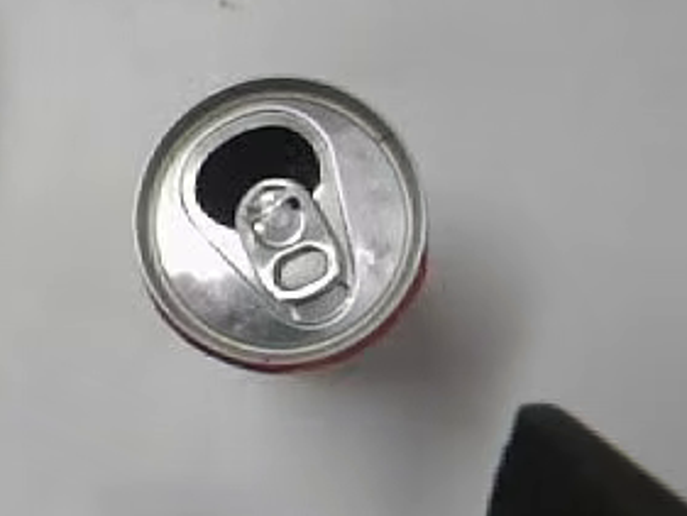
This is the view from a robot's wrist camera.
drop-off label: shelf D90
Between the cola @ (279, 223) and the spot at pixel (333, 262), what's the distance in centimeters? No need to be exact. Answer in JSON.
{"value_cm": 1}
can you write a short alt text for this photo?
a top-down view of an opened drink can on a plain pale surface.
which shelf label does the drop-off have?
shelf D90
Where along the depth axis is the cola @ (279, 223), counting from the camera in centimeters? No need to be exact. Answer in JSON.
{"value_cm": 21}
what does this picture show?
a silver-topped can with a bit of red on its side stands on a light grey surface, with a dark object poking in at the bottom right corner.
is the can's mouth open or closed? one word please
open
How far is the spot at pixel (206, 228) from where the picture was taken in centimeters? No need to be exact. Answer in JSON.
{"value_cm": 21}
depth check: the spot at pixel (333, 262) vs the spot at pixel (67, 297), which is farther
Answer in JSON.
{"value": "spot at pixel (67, 297)"}
